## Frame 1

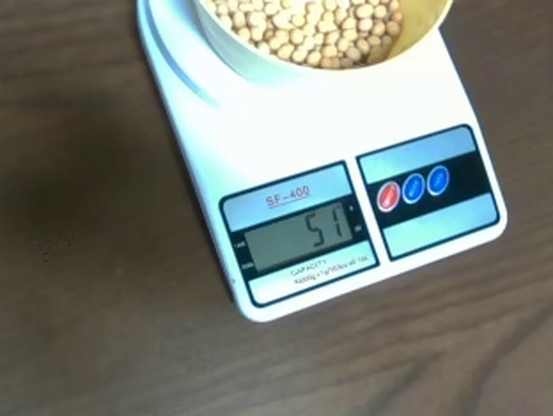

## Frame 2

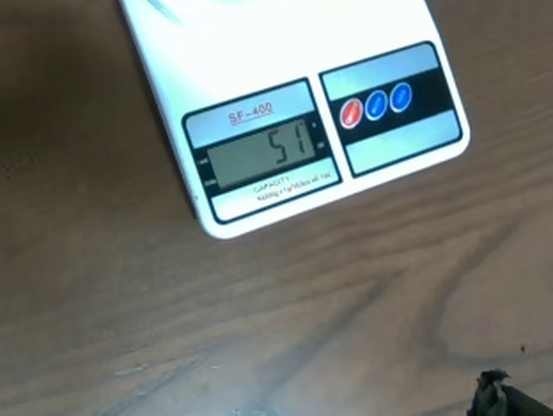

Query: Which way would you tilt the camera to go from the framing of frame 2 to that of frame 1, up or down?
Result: up
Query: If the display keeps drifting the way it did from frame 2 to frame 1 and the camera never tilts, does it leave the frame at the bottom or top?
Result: bottom
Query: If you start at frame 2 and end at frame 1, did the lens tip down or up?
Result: up
